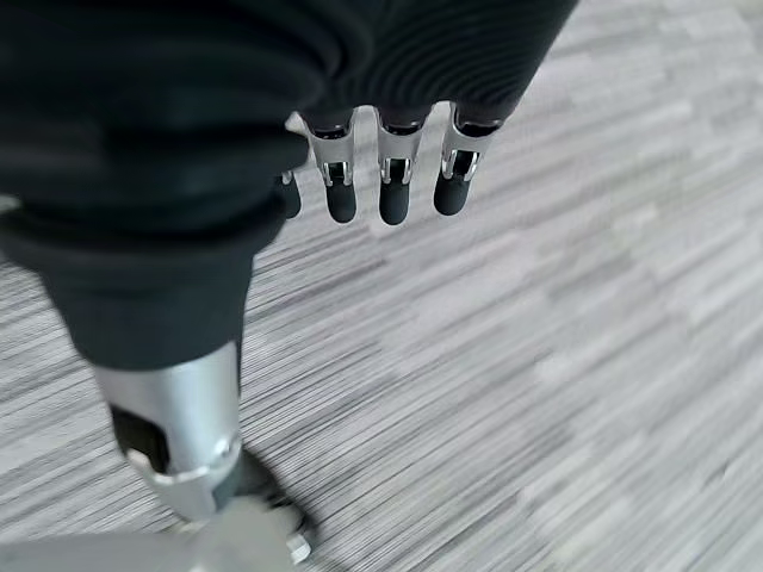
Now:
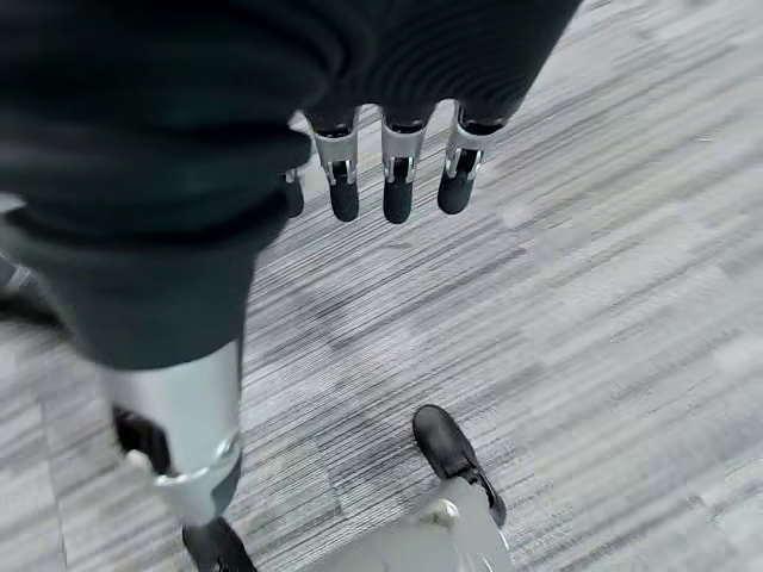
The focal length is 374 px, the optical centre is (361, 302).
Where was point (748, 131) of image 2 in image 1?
[586, 170]
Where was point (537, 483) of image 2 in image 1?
[379, 495]
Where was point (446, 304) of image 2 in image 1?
[307, 310]
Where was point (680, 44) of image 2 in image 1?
[544, 76]
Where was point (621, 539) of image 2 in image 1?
[449, 542]
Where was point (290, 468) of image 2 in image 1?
[100, 503]
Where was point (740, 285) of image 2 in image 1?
[562, 309]
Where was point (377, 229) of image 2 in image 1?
hidden
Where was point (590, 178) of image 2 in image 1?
hidden
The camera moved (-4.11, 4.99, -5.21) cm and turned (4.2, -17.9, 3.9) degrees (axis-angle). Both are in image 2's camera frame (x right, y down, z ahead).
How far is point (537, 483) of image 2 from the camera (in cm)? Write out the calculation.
In image 1: (379, 495)
Lens distortion: small
With the camera's turn undone = (379, 495) rotated by (-4.2, 17.9, -3.9) degrees = (522, 542)
Shift in y = 542 - 483 = 59 px
Pixels from centre = 542 - 302 = 240 px
Depth = (focal length * move down - pixels from centre * move ahead) / shift = (374 * 4.99 - 240 * (-5.21)) / 59 = (1866.26 - (-1250.4)) / 59 = 3116.66 / 59 = 52.8 cm
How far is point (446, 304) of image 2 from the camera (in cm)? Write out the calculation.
In image 1: (307, 310)
Lens distortion: small
With the camera's turn undone = (307, 310) rotated by (-4.2, 17.9, -3.9) degrees = (426, 337)
Shift in y = 337 - 304 = 33 px
Pixels from centre = 337 - 302 = 35 px
Depth = (focal length * move down - pixels from centre * move ahead) / shift = (374 * 4.99 - 35 * (-5.21)) / 33 = (1866.26 - (-182.35)) / 33 = 2048.61 / 33 = 62.1 cm
